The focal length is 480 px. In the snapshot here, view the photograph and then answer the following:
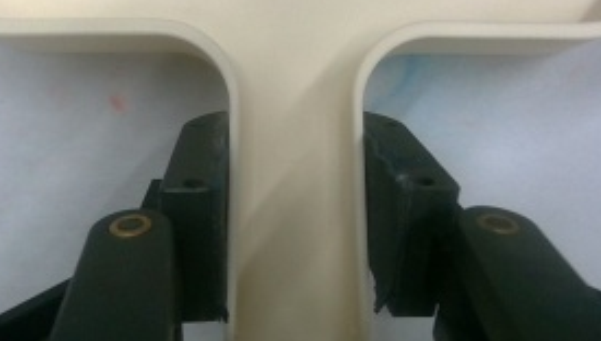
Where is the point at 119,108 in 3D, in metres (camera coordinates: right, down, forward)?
(-0.043, -0.015, 0.110)

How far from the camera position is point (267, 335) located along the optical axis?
10.0 centimetres

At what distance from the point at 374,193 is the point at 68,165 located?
0.071m

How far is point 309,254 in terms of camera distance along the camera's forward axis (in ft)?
0.334

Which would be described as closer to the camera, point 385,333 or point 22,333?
point 22,333

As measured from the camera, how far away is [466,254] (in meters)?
0.070

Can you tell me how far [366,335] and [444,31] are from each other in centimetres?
6.1

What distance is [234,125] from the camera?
9.1cm

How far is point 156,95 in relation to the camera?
0.110m

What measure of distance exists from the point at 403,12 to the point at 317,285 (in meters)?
0.063

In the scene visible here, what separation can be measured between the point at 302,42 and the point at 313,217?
39 mm

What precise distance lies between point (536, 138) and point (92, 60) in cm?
10.7

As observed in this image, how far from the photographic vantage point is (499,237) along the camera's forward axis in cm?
7.2

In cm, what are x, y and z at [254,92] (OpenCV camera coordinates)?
(-1.0, -1.7, 10.4)

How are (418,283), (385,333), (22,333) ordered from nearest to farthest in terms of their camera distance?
(22,333) < (418,283) < (385,333)

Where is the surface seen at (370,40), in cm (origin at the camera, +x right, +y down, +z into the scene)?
(1.5, -2.9, 10.7)

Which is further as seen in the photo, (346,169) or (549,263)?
(346,169)

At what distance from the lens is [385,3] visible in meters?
0.108

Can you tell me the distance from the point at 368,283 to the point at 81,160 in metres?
0.071

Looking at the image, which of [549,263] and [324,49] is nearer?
[549,263]

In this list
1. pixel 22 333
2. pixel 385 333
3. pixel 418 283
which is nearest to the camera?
pixel 22 333

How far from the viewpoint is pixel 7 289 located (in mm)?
105

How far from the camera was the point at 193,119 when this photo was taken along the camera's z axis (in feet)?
0.343
